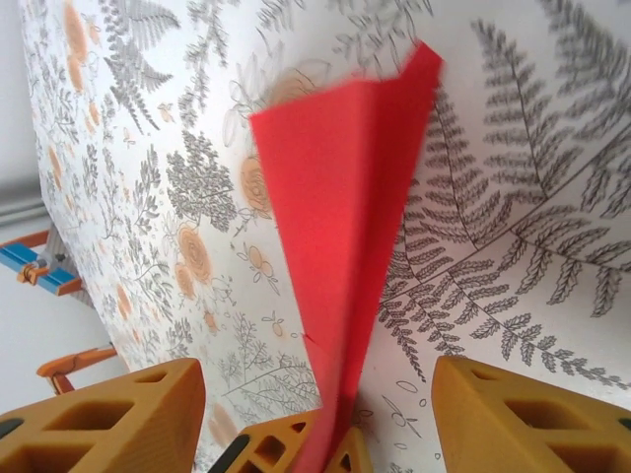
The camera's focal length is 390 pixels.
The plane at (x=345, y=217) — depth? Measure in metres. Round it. Roughly 0.13 metres from the viewpoint.
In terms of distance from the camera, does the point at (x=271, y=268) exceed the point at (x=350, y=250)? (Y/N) Y
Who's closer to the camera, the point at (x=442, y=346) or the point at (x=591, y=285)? Going with the point at (x=591, y=285).
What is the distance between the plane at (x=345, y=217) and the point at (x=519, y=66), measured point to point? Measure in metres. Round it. They're about 0.07 metres apart.
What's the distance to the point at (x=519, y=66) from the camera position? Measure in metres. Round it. 0.09 metres, roughly.
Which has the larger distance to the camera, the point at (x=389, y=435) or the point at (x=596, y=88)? Looks like the point at (x=389, y=435).
